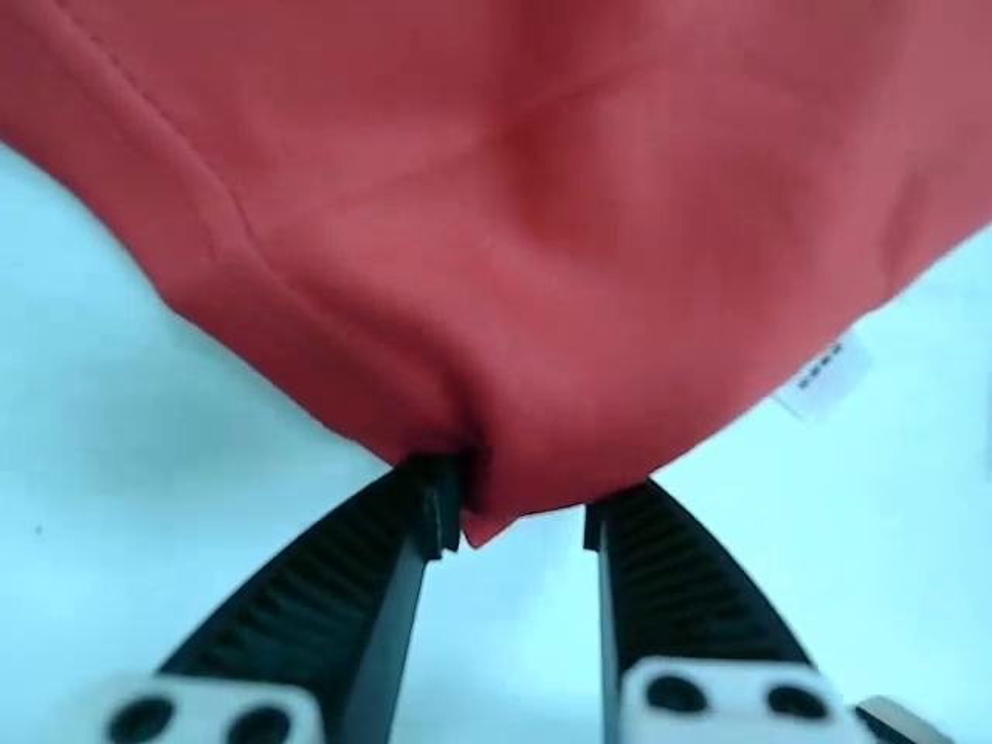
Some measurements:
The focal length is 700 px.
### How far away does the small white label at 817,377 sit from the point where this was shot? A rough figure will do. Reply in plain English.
Roughly 0.13 m from the viewpoint.

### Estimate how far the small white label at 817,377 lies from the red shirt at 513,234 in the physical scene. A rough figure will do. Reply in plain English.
Best guess: 0.06 m.

